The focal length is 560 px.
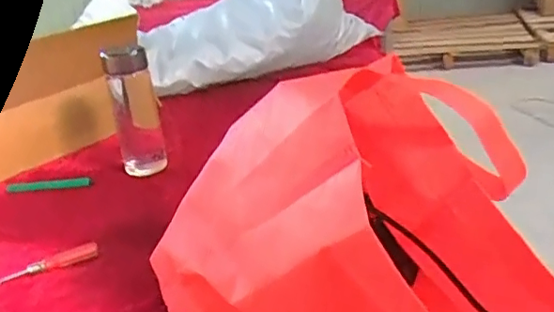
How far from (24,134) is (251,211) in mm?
720

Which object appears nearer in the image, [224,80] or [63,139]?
[63,139]

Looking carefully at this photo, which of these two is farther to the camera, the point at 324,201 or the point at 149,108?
the point at 149,108

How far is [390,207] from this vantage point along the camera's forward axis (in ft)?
1.556

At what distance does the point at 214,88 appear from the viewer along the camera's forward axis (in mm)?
1344

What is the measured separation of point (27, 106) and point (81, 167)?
0.151m

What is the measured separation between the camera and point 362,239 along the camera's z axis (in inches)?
12.63

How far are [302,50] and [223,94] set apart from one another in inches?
9.14

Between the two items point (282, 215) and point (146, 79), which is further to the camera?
point (146, 79)

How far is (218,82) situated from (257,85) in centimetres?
10.9

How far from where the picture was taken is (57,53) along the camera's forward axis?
1162 mm

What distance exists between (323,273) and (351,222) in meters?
0.050

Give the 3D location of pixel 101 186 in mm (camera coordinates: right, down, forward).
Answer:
(-283, 49, 910)

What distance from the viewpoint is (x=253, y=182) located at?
440mm

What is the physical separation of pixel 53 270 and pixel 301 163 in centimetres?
42.1

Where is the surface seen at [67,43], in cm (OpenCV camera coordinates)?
(-43.7, -23.4, 117.5)

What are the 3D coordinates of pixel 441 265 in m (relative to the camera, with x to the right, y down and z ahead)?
(0.132, 0.088, 0.452)

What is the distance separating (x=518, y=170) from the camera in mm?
460

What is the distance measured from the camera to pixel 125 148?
3.099 ft

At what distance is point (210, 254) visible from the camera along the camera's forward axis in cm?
47.8

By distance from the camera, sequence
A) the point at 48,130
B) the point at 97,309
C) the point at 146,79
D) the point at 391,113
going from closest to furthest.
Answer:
the point at 391,113, the point at 97,309, the point at 146,79, the point at 48,130

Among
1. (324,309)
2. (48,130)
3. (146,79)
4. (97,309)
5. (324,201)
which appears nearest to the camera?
(324,201)

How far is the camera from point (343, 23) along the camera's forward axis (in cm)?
147.0
